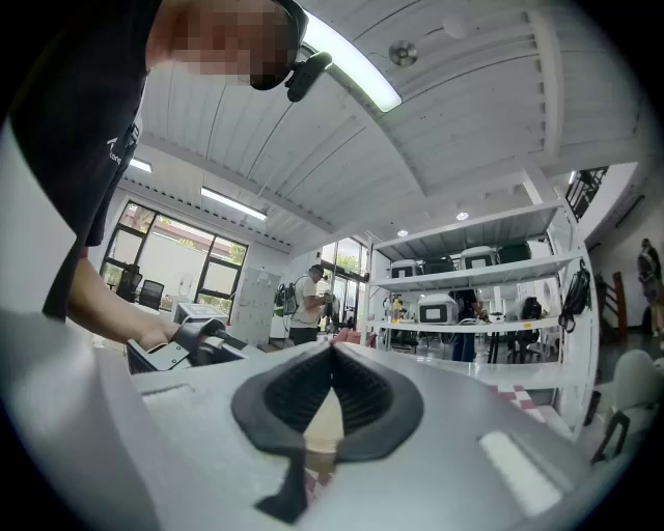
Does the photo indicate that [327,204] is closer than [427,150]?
No

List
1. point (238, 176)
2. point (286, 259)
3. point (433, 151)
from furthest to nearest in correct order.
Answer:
point (286, 259), point (238, 176), point (433, 151)

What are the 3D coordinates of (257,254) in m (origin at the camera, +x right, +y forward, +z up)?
(-2.317, 4.549, 0.265)

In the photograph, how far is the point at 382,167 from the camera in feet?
6.964

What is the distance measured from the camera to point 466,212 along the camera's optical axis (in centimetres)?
264.9

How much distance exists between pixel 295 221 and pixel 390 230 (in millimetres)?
2469

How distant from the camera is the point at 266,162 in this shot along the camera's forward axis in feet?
7.255

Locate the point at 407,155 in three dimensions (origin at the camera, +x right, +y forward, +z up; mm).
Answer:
(1057, 1857, 1547)

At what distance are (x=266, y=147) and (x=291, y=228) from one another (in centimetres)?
238.3

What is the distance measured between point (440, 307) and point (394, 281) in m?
0.550

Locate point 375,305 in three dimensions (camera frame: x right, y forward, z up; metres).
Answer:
(1.432, 5.161, -1.446)

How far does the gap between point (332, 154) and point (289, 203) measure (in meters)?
1.473

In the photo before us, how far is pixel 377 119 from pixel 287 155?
4.473 ft

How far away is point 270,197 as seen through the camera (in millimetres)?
2848

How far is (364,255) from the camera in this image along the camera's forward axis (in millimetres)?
5470

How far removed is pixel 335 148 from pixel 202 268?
174.63 inches

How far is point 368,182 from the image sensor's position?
8.009ft

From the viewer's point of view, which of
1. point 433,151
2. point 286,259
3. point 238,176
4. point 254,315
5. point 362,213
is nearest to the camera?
point 433,151

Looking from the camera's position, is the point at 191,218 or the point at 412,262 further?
the point at 191,218

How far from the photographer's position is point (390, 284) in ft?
5.783

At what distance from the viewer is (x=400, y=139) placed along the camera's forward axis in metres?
1.656

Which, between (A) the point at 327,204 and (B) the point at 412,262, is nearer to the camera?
(B) the point at 412,262

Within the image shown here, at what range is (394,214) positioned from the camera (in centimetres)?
270.4
